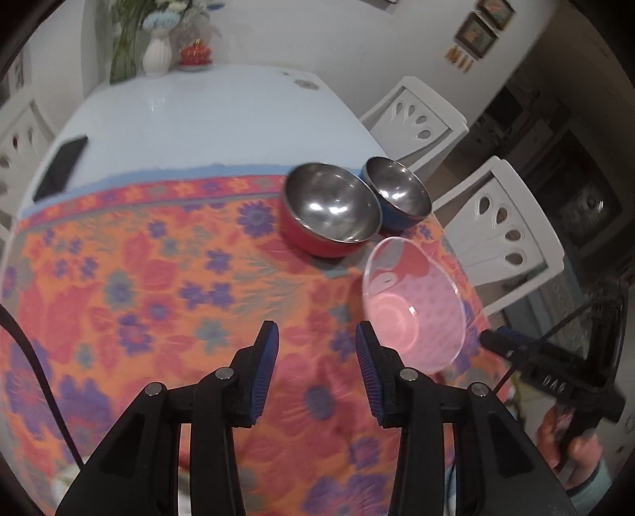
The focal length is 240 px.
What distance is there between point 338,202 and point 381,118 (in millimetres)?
709

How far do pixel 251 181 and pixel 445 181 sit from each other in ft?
8.61

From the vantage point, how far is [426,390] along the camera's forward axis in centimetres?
6.6

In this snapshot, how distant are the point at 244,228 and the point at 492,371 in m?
0.44

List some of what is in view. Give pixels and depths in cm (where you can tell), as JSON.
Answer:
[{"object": "vase", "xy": [157, 54]}, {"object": "desk", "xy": [179, 119], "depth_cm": 36.1}, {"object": "flowered cloth", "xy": [139, 278], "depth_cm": 20.7}, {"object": "phone", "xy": [62, 167]}]

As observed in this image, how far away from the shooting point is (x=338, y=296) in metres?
0.28

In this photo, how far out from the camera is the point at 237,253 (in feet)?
0.86

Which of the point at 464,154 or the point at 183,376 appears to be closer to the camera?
the point at 183,376

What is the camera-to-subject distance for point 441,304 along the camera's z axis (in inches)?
10.61

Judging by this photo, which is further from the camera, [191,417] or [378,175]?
[378,175]

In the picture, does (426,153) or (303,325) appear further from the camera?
(426,153)

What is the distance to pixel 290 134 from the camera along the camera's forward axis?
0.43 metres

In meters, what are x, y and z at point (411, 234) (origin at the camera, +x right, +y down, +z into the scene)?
(0.159, -0.050, 0.379)

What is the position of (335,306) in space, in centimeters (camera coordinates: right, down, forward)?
(2.3, 4.7, 27.0)

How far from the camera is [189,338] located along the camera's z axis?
20.1 centimetres

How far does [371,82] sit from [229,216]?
956 mm

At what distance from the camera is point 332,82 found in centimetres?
77.8

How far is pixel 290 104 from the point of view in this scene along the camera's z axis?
0.51 meters
